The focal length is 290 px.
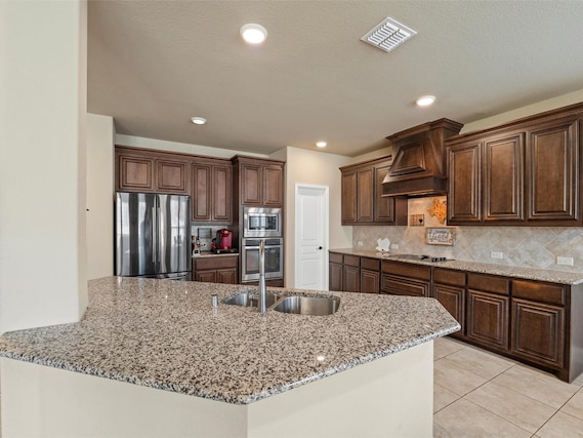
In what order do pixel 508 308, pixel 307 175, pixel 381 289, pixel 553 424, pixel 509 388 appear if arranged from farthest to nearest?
pixel 307 175 > pixel 381 289 > pixel 508 308 > pixel 509 388 > pixel 553 424

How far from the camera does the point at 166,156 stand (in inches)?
166

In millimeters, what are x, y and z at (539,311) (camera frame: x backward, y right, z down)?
(-2556, 2246, 835)

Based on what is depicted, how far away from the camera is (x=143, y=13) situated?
1803 millimetres

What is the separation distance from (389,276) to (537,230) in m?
1.71

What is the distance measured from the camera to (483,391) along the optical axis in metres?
2.30

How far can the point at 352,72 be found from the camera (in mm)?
2445

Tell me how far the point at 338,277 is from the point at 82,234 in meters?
4.11

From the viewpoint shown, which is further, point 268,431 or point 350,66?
point 350,66

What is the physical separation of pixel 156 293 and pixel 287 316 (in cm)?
99

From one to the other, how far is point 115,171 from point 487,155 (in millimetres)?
4585

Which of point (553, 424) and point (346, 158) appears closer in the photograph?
point (553, 424)

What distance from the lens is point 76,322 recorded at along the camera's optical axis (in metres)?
1.33

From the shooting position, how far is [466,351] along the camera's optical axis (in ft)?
9.90

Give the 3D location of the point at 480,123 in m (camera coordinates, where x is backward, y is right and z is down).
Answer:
(-3.56, 2.37, -1.20)

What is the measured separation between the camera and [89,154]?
3382 millimetres

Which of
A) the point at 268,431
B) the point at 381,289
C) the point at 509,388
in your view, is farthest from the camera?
the point at 381,289

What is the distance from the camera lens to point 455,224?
3492 millimetres

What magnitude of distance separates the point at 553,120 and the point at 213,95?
3.29m

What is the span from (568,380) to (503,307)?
2.25 ft

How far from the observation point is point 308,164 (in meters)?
5.05

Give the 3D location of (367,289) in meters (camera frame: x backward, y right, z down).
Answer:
(-4.33, 1.15, 1.07)
